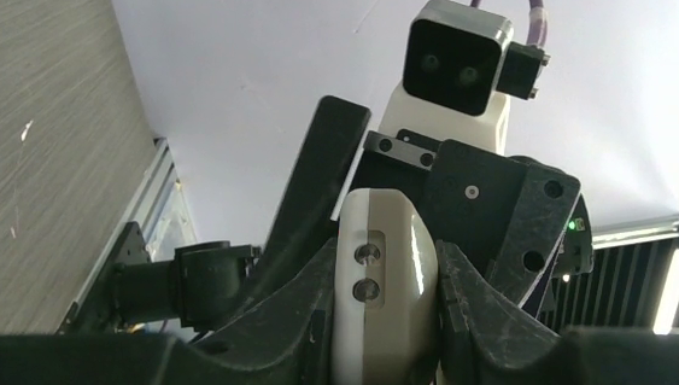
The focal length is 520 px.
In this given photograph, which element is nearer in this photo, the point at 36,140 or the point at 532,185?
the point at 532,185

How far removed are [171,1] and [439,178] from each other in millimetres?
604

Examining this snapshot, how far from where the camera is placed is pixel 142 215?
2.272ft

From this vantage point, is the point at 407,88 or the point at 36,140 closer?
the point at 407,88

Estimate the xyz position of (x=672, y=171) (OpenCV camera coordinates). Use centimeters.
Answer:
(62.7, -3.8, 91.4)

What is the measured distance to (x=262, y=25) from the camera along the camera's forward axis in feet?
2.420

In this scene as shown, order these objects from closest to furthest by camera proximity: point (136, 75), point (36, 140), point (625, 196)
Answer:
point (36, 140) → point (136, 75) → point (625, 196)

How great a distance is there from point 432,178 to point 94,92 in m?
0.499

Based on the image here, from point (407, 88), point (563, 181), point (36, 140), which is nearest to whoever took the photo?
point (563, 181)

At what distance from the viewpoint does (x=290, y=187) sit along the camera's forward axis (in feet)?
0.681

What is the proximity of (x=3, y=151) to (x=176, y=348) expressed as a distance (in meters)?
0.456

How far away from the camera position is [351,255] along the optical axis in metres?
0.107

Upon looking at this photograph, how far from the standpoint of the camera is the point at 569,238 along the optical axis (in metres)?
0.279

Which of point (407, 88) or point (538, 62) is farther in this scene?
point (407, 88)

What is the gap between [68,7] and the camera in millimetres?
562

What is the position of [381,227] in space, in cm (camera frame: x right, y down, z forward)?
(0.9, 0.7, 11.0)

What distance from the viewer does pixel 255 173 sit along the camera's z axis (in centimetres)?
85.3

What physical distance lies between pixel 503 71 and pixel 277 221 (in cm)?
11.9

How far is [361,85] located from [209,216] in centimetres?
33.1

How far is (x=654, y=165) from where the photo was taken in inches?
35.61

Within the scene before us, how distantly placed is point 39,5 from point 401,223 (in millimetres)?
520

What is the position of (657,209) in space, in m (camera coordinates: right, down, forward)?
(0.624, 0.034, 0.955)

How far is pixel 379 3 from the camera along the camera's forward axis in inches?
28.99
